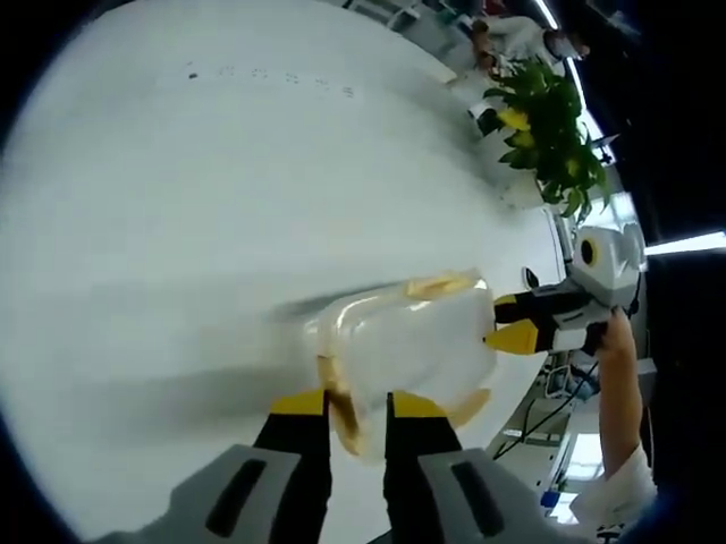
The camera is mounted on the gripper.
- Please report the distance between the lens and the white table at 204,204.
- Close to 5.7 inches.
- Which of these is closer to the viewer: the spot at pixel 381,102 or the yellow latch at 338,410?
- The yellow latch at 338,410 is nearer the lens.
- Who's farther from the camera here, the spot at pixel 254,211 or the spot at pixel 442,205?
- The spot at pixel 442,205 is more distant.
- Q: distance between the white table at 204,204 and the spot at pixel 389,150?
- ~8.9 inches
